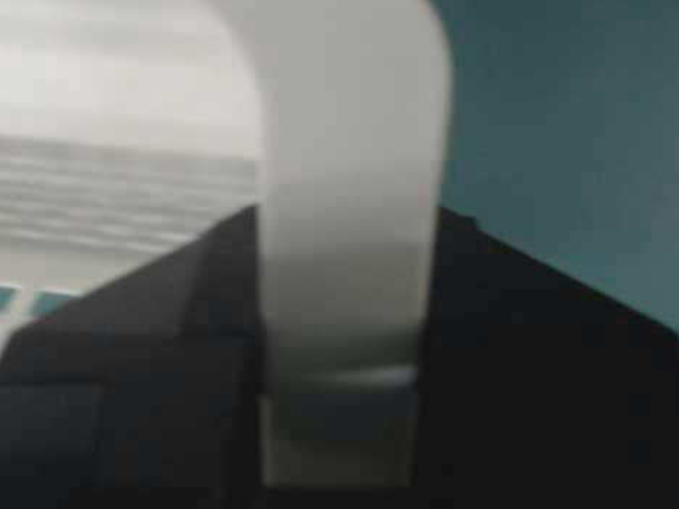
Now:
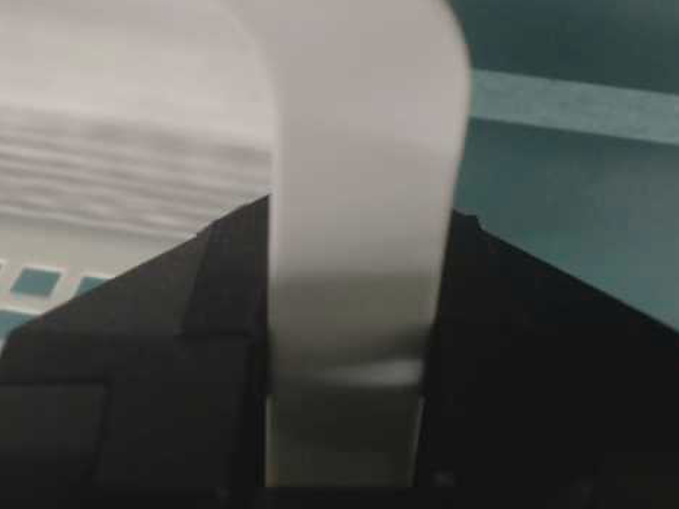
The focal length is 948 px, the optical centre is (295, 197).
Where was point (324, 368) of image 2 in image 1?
moved
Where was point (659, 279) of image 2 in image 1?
out of view
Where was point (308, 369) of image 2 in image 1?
moved
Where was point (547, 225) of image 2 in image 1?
out of view
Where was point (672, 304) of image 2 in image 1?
out of view
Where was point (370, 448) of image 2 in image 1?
moved
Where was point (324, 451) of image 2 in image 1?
moved
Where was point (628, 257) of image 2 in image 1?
out of view
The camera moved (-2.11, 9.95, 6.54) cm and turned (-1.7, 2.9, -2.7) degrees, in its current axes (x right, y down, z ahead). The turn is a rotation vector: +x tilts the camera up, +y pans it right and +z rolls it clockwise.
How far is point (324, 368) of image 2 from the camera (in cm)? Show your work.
Same point in image 1: it moved, so can't triangulate
Depth by eye ≈ 11.0 cm
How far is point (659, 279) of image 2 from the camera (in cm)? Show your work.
Same point in image 1: out of view, so can't triangulate
Depth by eye ≈ 22.9 cm
